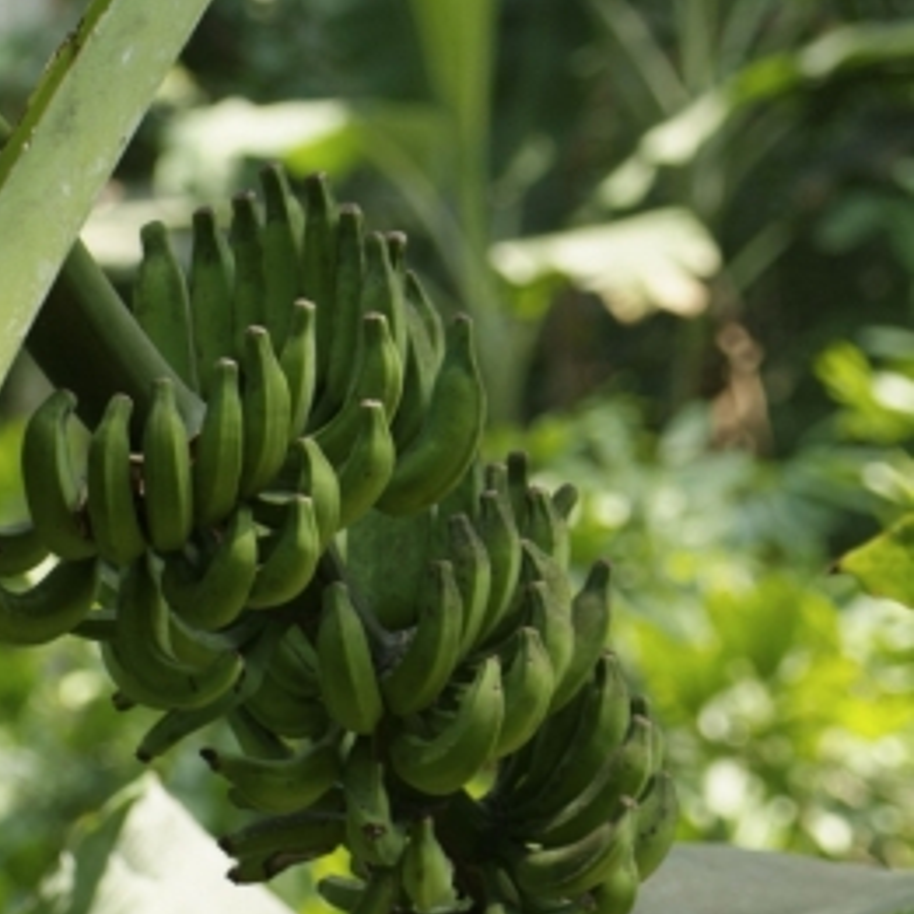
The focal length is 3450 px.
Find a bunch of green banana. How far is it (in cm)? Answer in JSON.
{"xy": [348, 618], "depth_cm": 221.3}
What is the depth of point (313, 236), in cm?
237.9
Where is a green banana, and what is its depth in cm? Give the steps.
Location: (442, 432)
Edge pixels: (407, 516), (471, 327)
Apparent span = √((471 - 407)² + (516 - 327)²) = 200 px
Physical span ≈ 13.2 cm
Distance = focal length · physical span / apparent span = 3450 · 13.2 / 200 = 227.7 cm
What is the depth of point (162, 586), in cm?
219.8
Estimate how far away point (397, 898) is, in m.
2.25
